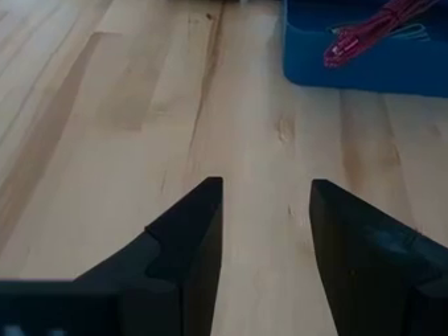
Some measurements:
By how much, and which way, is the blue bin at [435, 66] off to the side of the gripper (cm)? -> 18.4cm right.
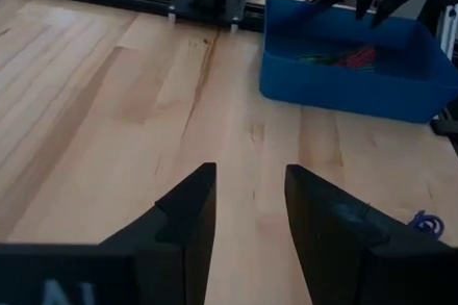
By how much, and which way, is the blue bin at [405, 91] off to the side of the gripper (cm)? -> 21.3cm right.
